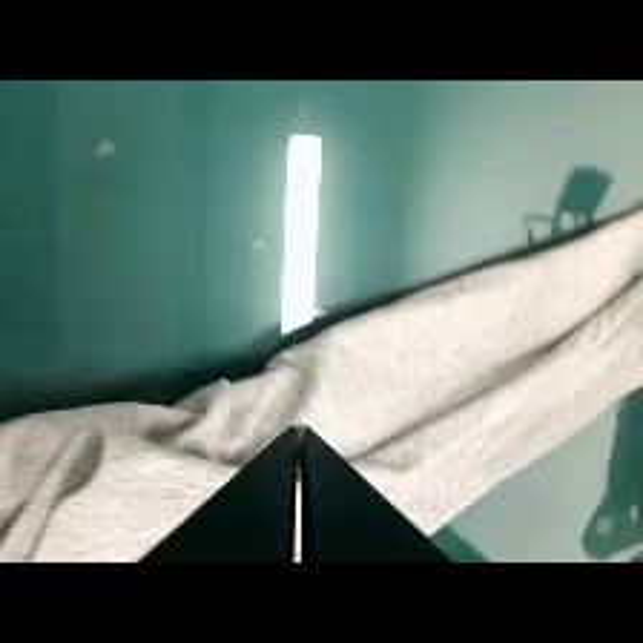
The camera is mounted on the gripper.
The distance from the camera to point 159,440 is 28.3 cm.
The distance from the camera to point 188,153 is 27.5 cm.
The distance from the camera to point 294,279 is 32.1 cm.
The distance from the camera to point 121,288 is 26.9 cm.
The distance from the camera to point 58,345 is 25.7 cm.
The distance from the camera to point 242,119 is 28.8 cm.
